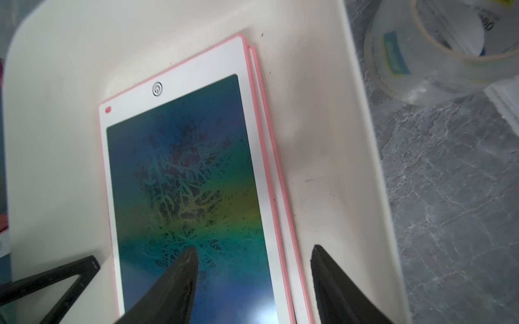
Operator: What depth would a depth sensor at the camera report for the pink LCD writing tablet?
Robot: About 17.0 centimetres
